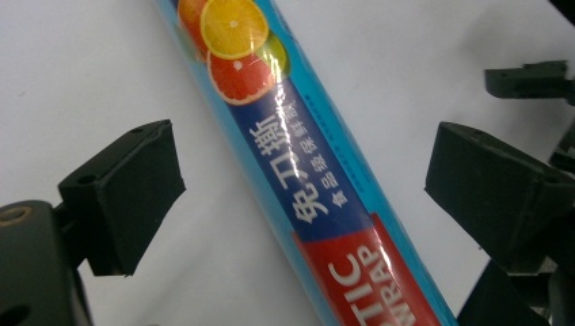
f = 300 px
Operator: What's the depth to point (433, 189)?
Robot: about 9.3 cm
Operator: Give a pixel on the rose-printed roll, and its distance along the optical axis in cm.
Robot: not found
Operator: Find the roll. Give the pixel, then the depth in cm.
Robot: (271, 102), 13.3 cm
